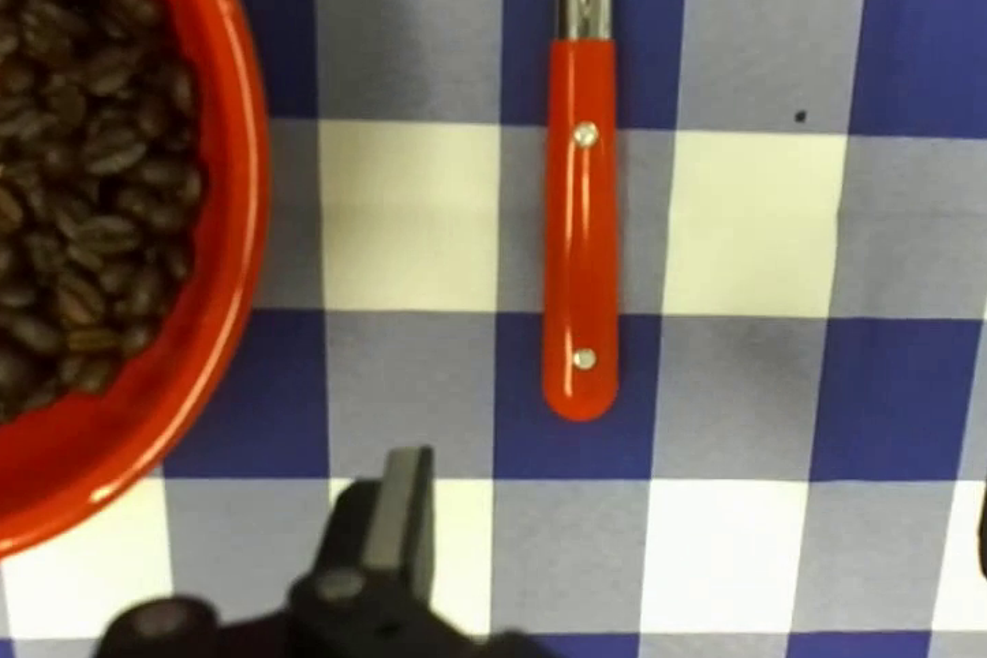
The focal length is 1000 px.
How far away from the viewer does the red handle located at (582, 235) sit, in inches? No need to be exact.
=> Around 9in
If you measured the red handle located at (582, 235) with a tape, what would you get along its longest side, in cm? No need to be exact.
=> Around 9cm
